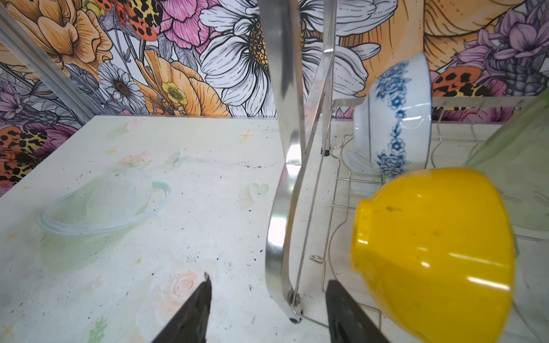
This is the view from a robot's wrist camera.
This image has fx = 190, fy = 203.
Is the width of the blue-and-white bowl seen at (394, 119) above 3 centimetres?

Yes.

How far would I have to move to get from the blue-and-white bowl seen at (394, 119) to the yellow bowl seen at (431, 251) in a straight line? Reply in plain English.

About 10.7 centimetres apart.

